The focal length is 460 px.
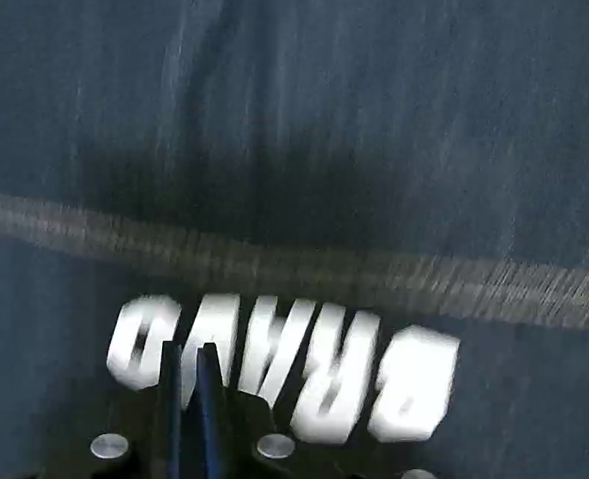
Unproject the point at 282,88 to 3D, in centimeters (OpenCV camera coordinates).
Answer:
(-0.2, -4.0, 12.1)

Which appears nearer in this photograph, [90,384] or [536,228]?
[536,228]

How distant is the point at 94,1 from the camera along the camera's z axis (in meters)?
0.136

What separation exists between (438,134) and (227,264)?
2.60 inches

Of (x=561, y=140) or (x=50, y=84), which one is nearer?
(x=561, y=140)

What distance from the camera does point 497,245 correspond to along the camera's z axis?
11.1 cm

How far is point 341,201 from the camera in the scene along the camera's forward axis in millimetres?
117

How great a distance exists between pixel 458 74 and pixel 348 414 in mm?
91

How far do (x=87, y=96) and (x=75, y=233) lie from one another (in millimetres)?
47

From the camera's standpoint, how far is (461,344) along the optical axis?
0.349ft

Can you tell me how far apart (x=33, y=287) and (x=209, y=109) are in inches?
3.39

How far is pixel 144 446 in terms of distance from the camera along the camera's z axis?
3.08 inches

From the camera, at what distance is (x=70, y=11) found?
5.45 inches

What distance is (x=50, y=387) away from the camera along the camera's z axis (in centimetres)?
13.4

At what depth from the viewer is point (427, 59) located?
0.113m

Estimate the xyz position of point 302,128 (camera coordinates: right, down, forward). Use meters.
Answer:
(0.003, -0.029, 0.120)

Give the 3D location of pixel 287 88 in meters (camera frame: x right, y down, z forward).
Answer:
(-0.001, -0.040, 0.121)

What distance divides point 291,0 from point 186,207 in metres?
0.068

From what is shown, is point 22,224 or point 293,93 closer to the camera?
point 293,93

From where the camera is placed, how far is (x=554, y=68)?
11.2cm

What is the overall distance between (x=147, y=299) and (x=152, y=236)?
1.9 cm
